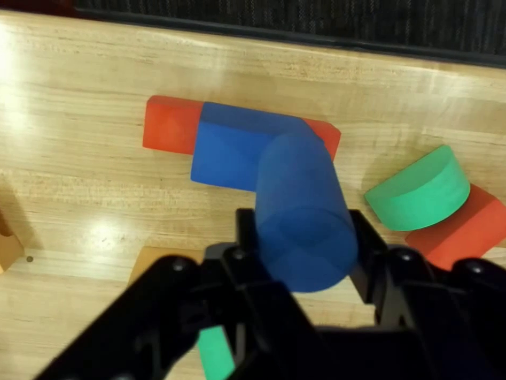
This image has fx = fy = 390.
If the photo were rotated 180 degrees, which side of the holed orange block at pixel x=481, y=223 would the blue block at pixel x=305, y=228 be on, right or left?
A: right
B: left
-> A
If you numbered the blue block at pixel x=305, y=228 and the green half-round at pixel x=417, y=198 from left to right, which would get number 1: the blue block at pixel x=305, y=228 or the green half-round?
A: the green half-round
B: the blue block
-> B
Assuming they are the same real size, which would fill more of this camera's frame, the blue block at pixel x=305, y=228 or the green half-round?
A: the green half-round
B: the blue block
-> B
